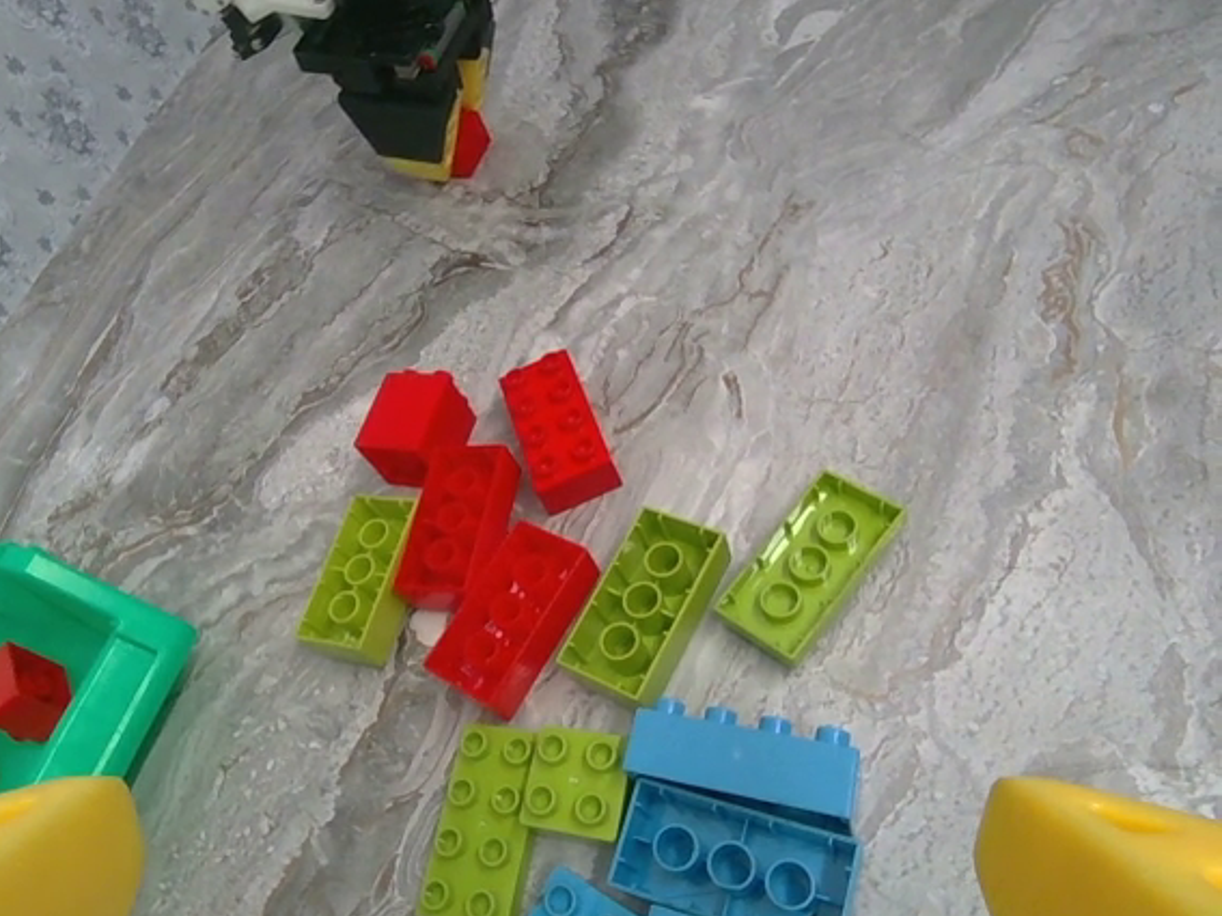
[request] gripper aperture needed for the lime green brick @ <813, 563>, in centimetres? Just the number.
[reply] 3.2
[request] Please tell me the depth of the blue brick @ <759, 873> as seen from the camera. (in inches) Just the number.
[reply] 9.1
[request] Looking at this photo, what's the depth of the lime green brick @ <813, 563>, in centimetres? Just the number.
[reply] 28.2
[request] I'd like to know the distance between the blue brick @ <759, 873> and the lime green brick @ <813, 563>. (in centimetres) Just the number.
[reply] 10.1
